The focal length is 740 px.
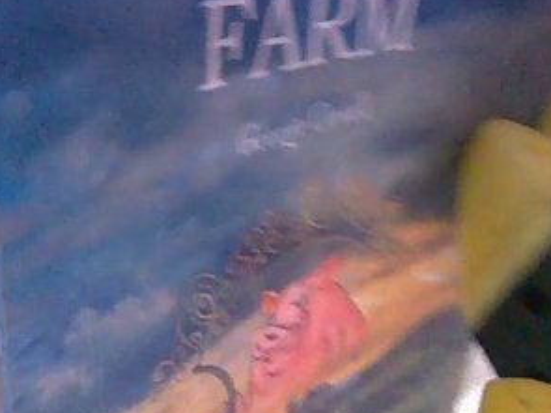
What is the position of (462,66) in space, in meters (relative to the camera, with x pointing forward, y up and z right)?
(0.141, 0.027, 0.035)

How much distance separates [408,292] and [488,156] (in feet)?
0.11

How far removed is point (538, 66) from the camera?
162 millimetres

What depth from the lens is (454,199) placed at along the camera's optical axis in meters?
0.16

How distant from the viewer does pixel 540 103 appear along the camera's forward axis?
6.73 inches

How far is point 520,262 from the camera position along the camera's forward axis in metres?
0.14

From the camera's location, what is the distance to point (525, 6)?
5.82 inches

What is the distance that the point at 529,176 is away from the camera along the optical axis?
0.451ft

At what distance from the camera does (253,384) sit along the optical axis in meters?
0.13

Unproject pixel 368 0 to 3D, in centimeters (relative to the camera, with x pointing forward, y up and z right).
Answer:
(11.5, 3.2, 1.5)

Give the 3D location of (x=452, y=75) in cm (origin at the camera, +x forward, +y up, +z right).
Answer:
(14.1, 2.5, 3.3)

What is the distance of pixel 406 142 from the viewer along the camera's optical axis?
13.9cm

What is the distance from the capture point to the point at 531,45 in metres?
0.16
